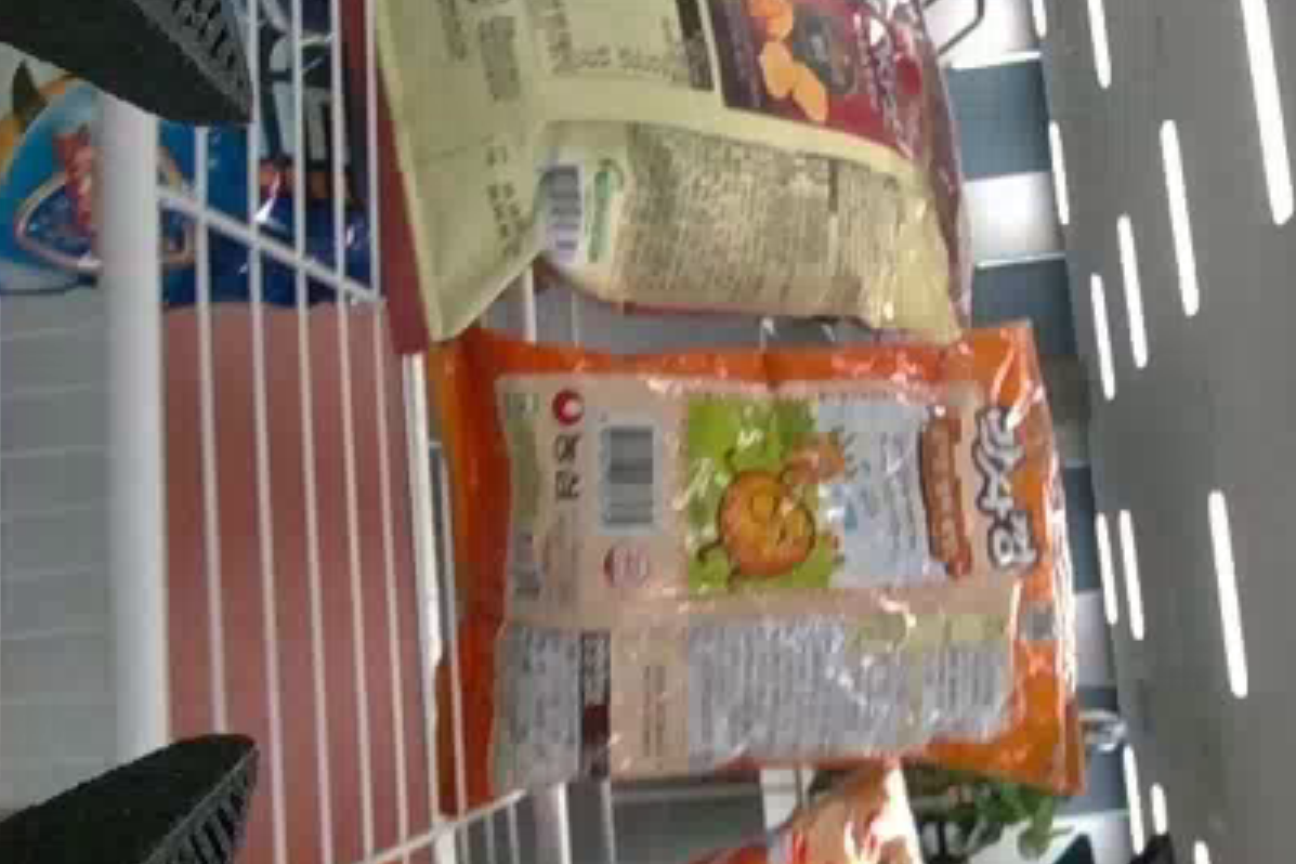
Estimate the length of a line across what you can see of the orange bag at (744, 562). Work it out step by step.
Actual span ≈ 21.1 cm
Edges: (460, 570), (1068, 553)
Span in pixels = √((1068 − 460)² + (570 − 553)²) = 608 px
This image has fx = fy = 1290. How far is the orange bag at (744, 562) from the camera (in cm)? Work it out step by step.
Depth = focal length × actual span ÷ span in pixels = 1290 × 21.1 ÷ 608 = 44.8 cm
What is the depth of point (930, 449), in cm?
43.7
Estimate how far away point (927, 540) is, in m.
0.432
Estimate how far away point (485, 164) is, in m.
0.397
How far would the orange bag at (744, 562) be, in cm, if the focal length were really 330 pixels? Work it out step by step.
Depth = focal length × actual span ÷ span in pixels = 330 × 21.1 ÷ 608 = 11.5 cm
